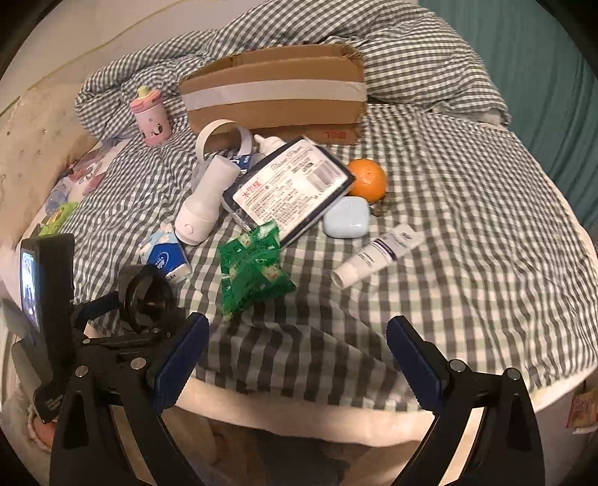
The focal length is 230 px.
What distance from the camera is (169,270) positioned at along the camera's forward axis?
0.197 meters

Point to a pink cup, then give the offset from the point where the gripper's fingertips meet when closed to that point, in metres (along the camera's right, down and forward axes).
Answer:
(152,116), offset (-0.345, -0.346, 0.262)

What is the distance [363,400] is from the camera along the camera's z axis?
139mm

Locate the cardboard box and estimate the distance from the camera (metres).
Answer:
(277,94), 0.259 metres

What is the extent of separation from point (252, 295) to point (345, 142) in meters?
0.272

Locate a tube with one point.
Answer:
(378,255)

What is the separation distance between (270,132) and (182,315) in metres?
0.271

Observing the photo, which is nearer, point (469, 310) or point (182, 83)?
point (469, 310)

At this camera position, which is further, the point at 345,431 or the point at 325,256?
the point at 325,256

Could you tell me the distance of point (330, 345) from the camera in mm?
159

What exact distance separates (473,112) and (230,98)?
504 mm

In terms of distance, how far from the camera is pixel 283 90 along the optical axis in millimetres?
255

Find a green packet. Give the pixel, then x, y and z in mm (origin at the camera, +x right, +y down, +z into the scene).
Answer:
(253, 268), at (-35, 15, 177)

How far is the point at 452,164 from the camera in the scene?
0.899 ft

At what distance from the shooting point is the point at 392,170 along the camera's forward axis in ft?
0.907

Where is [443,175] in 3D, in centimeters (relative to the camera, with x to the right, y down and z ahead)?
(20.1, -10.1, 26.2)

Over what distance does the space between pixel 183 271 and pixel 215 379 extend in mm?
107

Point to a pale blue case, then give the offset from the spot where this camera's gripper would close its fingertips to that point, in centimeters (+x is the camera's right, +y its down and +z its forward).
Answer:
(345, 222), offset (4.5, -6.2, 9.3)

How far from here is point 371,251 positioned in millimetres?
207

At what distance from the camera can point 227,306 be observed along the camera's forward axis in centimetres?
18.0

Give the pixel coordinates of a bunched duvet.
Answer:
(411,43)

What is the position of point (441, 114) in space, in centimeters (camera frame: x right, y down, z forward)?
(31.1, -29.1, 36.2)

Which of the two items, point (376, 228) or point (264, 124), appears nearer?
point (376, 228)
